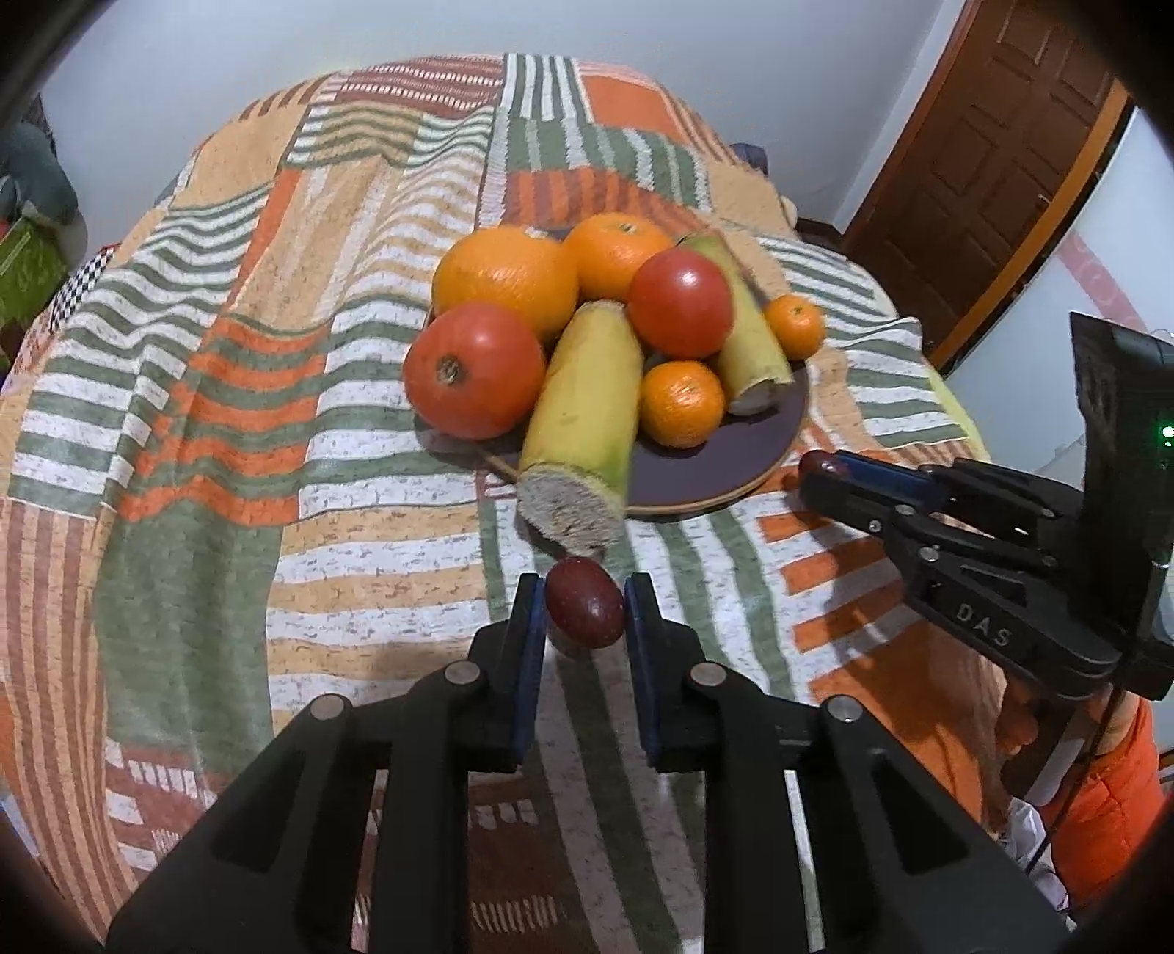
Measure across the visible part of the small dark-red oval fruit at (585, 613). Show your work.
Actual size ≈ 2.5 cm
Edge pixels: (578, 557), (591, 650)
Apparent size = sqrt((591 - 578)^2 + (650 - 557)^2) = 94 px
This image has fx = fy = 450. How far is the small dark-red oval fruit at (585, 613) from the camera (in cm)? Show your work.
Depth = focal length * actual size / apparent size = 450 * 2.5 / 94 = 12.0 cm
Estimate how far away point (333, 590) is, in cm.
13.5
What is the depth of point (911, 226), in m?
1.35
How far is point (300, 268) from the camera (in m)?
0.21
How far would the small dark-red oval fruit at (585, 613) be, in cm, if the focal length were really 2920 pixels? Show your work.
Depth = focal length * actual size / apparent size = 2920 * 2.5 / 94 = 77.7 cm
